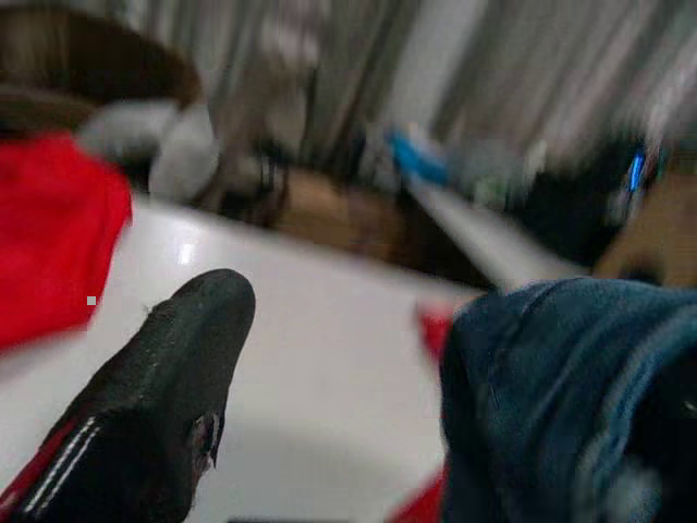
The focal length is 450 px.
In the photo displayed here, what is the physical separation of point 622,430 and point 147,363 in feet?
0.239

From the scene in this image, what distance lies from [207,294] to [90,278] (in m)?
0.374

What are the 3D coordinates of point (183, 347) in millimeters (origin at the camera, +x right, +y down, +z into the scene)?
(-26, 13, 69)

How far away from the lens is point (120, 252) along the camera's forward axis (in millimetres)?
459

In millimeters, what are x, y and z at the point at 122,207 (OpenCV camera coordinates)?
(-254, -62, 491)

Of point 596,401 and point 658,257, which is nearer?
point 596,401

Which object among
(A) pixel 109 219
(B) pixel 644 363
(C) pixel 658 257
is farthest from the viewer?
(C) pixel 658 257

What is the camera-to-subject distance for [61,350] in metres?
0.329

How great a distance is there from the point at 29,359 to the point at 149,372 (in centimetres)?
32.5

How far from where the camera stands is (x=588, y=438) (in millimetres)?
72

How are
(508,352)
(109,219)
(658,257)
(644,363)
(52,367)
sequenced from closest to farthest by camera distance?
(644,363), (508,352), (52,367), (109,219), (658,257)

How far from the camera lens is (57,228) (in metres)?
0.406

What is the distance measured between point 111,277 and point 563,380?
17.00 inches

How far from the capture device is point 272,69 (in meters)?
1.079

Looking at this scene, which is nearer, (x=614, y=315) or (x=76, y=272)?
(x=614, y=315)

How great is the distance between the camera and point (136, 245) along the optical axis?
0.479 metres

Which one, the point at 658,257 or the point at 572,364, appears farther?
the point at 658,257

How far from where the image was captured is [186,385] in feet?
0.221

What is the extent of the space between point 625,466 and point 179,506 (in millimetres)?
69

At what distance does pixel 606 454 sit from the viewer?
0.070 m

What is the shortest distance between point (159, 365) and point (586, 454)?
0.069 m

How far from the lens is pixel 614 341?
3.05 inches

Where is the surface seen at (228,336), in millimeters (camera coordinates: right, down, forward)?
(-23, 14, 83)
